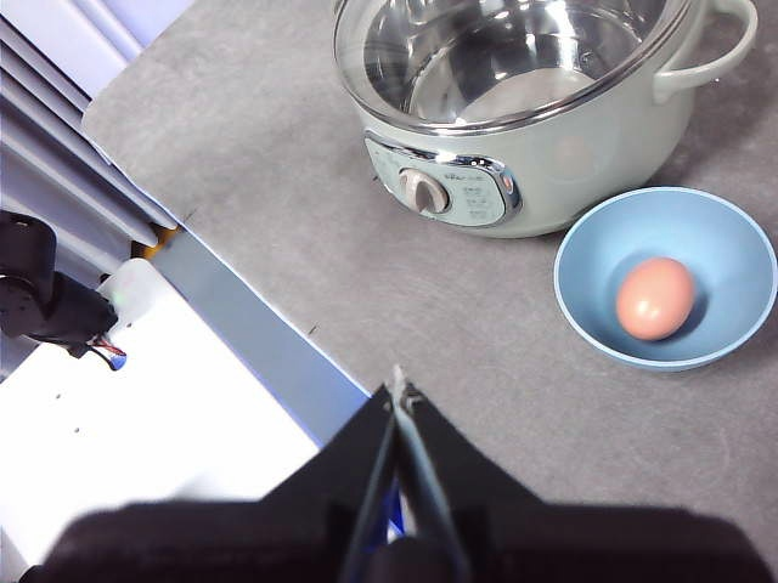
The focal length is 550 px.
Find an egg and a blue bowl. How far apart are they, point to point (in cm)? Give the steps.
Egg: pixel (654, 300), depth ≈ 33.6 cm
Blue bowl: pixel (693, 227), depth ≈ 35.5 cm
Offset in the image plane ≈ 5.7 cm
Depth offset = 35.5 - 33.6 = 1.9 cm
Total distance = √(offset in the image plane² + depth offset²) = √(5.7² + 1.9²) = 6.0 cm
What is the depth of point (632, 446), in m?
0.34
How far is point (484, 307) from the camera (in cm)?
41.6
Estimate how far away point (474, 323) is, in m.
0.41
